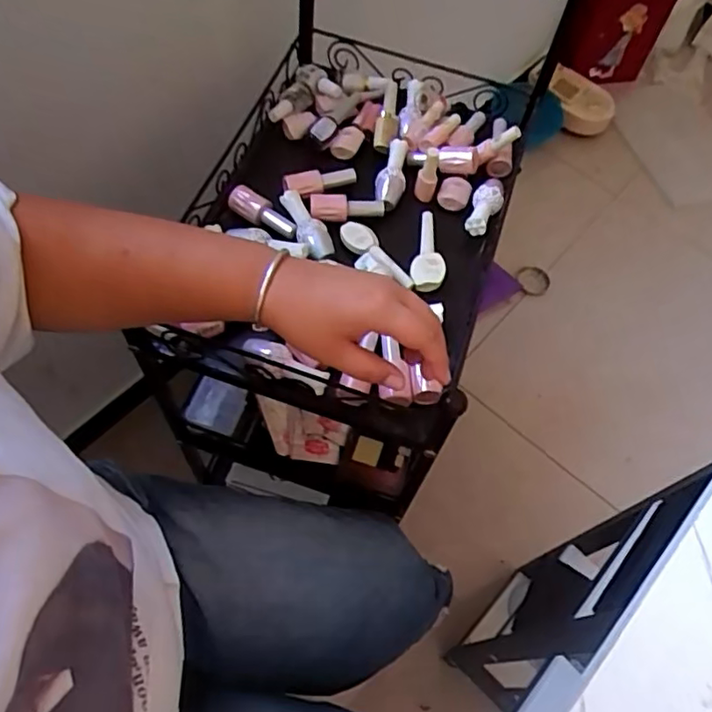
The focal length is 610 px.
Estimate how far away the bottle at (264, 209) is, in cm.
69.8
